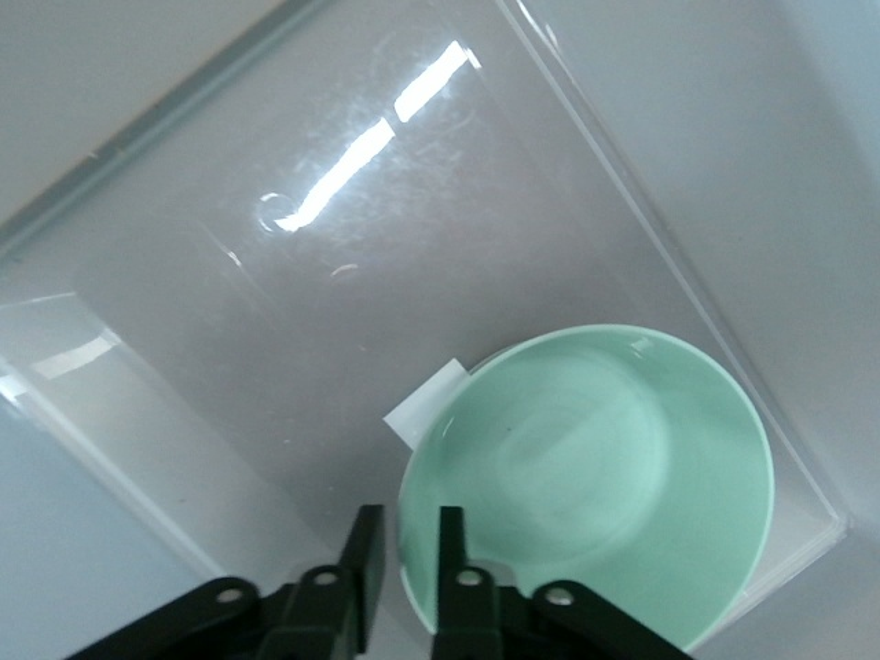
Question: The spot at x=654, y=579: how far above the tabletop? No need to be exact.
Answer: Roughly 1 inch.

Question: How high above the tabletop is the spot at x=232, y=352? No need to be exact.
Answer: Roughly 0 inches.

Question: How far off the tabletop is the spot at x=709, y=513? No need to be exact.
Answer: Roughly 1 inch.

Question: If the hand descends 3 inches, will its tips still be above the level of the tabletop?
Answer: Nope.

